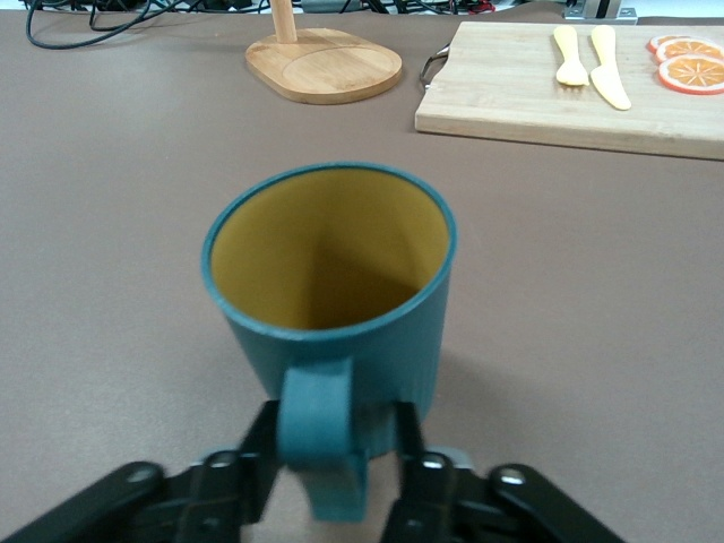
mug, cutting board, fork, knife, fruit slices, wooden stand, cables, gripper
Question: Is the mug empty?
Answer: Yes, the mug looks empty.

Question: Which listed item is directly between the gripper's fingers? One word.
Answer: Mug

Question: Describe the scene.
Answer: A gripper with black fingers is positioned around the handle of a blue mug with a yellow interior on a brownish-grey surface. Behind it are a round wooden base with an upright post and a light wooden board holding a pale yellow fork, a matching knife and orange citrus slices. Dark cables run along the back edge.

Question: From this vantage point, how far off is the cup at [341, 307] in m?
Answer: ~0.175 meters

